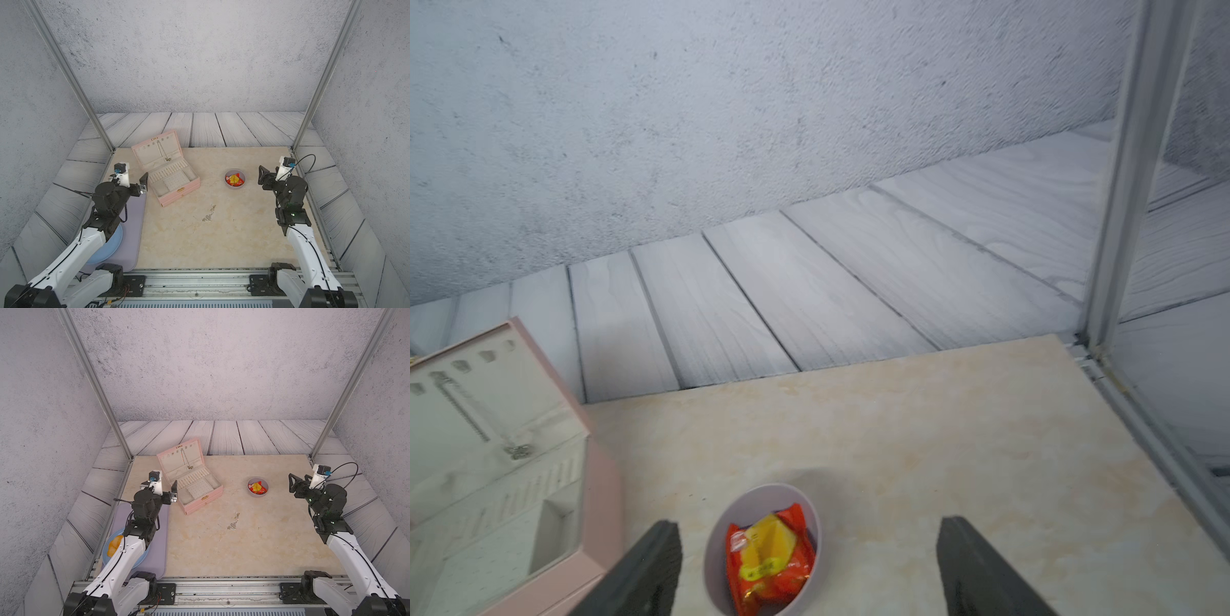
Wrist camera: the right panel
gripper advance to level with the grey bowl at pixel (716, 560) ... 13 centimetres
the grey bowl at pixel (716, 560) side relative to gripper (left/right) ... left
